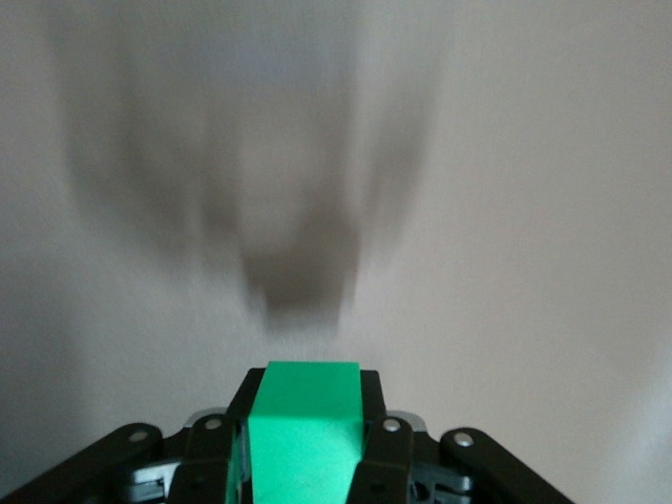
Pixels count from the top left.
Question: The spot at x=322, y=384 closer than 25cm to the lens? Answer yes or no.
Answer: yes

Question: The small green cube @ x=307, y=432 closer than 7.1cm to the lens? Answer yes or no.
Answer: no

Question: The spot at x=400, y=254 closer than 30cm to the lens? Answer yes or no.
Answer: yes

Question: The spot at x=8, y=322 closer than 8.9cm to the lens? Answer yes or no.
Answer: no

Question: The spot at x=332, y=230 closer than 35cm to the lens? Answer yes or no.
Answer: yes

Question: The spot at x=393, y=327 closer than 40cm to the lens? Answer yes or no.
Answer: yes

